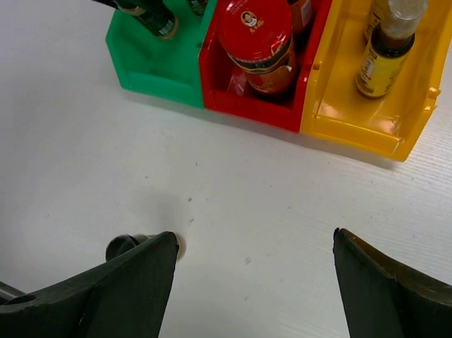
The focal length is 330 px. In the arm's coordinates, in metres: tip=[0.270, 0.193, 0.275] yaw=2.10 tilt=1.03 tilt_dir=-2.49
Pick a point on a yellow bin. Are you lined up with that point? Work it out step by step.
Yellow bin: pixel (355, 126)
Going straight down, the gripper lands at: (304, 238)
Gap right in the image ≈ 0.061 m
Gap up in the image ≈ 0.115 m
Image right, in the arm's axes = (cos(yaw), sin(yaw)) = (cos(2.10), sin(2.10)) = (-0.505, 0.863)
Image up, in the arm's axes = (-sin(yaw), cos(yaw)) = (-0.863, -0.505)
Move = gap right × image right + gap up × image up = 0.061 × (-0.505, 0.863) + 0.115 × (-0.863, -0.505) = (-0.130, -0.005) m
New position = tip + move = (0.270, 0.193) + (-0.130, -0.005) = (0.140, 0.188) m
Distance to move = √((-0.130)² + (-0.005)²) = 0.130 m
Lined up (within 0.02 m)? 0.130 ≥ 0.02, so no
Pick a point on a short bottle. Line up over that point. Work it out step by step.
Short bottle: pixel (390, 44)
Going straight down, the gripper lands at: (304, 238)
Gap right in the image ≈ 0.087 m
Gap up in the image ≈ 0.159 m
Image right, in the arm's axes = (cos(yaw), sin(yaw)) = (cos(2.10), sin(2.10)) = (-0.505, 0.863)
Image up, in the arm's axes = (-sin(yaw), cos(yaw)) = (-0.863, -0.505)
Move = gap right × image right + gap up × image up = 0.087 × (-0.505, 0.863) + 0.159 × (-0.863, -0.505) = (-0.181, -0.005) m
New position = tip + move = (0.270, 0.193) + (-0.181, -0.005) = (0.089, 0.188) m
Distance to move = √((-0.181)² + (-0.005)²) = 0.181 m
Lined up to begin with (within 0.02 m)? 0.181 ≥ 0.02, so no
